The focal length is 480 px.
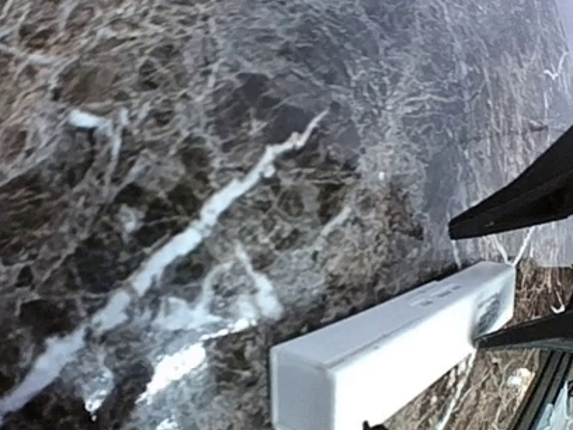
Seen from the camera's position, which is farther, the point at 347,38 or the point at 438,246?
the point at 438,246

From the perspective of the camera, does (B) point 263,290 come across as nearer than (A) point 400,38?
Yes

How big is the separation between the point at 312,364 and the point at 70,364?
2.49 inches

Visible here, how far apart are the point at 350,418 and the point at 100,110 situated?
10.6 cm

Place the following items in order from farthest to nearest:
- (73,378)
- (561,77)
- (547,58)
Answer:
(561,77), (547,58), (73,378)

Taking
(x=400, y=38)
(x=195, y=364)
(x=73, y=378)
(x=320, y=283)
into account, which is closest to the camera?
(x=73, y=378)

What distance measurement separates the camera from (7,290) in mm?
91

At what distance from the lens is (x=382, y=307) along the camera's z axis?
6.76 inches

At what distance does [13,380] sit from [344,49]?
157 millimetres

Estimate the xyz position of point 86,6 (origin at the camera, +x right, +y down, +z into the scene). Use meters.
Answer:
(-0.049, -0.052, 0.105)

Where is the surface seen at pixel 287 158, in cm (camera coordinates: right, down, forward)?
(0.0, -1.8, 15.2)

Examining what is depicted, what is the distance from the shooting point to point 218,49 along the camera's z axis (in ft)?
0.442

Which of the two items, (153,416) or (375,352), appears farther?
(375,352)

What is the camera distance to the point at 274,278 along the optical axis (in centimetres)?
14.6

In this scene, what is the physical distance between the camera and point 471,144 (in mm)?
258

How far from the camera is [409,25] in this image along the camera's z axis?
217 mm

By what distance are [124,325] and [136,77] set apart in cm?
6.2

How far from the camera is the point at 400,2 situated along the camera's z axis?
215 millimetres

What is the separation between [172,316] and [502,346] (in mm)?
134

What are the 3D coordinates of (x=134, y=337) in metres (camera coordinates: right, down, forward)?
(-0.037, 0.030, 0.112)

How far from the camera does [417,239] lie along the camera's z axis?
0.207 meters

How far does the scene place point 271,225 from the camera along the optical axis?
14.6 cm

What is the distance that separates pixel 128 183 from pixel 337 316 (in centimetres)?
8.9
